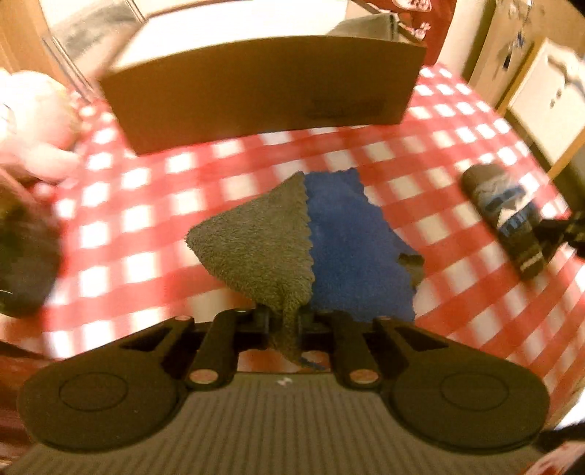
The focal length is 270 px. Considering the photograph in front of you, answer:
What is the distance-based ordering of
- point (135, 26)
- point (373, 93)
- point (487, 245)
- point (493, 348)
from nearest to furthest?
point (493, 348), point (487, 245), point (373, 93), point (135, 26)

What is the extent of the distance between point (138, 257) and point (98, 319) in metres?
0.07

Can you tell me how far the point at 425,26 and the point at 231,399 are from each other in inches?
22.16

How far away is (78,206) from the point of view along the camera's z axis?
0.829 feet

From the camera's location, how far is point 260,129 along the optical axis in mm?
292

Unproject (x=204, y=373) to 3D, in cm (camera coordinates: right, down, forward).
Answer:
(-2.0, 3.6, 6.1)

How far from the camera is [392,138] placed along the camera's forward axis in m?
0.30

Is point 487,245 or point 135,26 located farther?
point 135,26

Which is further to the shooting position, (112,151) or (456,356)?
(112,151)

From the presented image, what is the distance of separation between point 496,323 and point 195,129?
0.36 metres

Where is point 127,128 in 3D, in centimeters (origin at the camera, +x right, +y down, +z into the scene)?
(-17.0, -11.3, 24.6)

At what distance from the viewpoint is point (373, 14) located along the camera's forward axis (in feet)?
0.92

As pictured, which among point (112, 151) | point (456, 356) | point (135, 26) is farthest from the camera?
point (135, 26)

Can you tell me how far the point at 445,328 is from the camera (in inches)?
7.43

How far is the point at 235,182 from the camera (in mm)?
265

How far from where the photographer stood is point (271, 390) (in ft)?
0.19

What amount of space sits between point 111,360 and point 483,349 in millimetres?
260

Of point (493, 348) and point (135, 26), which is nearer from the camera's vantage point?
point (493, 348)

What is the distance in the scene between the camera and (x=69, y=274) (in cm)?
21.4

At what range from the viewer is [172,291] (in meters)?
0.21

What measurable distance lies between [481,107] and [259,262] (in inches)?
19.00

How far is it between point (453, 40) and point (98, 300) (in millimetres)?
1133

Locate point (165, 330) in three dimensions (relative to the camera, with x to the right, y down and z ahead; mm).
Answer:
(-41, 34, 84)
